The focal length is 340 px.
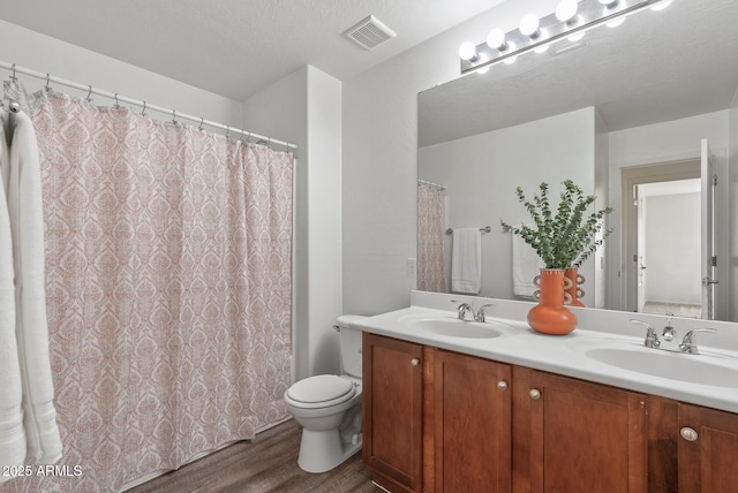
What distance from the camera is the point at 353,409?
2.10m

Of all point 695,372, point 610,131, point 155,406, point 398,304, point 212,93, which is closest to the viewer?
point 695,372

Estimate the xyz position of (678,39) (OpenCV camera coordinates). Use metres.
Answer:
(1.25, -0.83, 1.36)

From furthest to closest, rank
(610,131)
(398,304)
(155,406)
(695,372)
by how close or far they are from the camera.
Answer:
(398,304), (155,406), (610,131), (695,372)

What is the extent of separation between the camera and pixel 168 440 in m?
1.86

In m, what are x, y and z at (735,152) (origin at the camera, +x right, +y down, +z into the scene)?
(1.36, -0.35, 1.26)

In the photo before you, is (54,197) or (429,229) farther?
(429,229)

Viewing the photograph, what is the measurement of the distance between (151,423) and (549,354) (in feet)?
6.51

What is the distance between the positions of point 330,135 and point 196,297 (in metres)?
1.47

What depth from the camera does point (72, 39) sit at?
209 centimetres

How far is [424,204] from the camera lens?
215 cm

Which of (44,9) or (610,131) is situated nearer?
(610,131)

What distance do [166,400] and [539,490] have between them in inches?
72.6

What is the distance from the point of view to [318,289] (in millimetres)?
2479

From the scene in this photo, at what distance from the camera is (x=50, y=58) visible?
206 centimetres

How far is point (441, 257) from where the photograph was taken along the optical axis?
80.7 inches

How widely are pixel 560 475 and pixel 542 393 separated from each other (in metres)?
0.25

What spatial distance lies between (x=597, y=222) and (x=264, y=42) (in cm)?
215

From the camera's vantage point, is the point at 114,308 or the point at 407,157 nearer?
the point at 114,308

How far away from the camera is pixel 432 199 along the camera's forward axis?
2107 mm

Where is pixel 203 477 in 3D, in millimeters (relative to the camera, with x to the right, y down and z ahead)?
(-879, 1228, 1799)

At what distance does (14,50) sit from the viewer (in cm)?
194

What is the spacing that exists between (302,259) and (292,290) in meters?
0.24
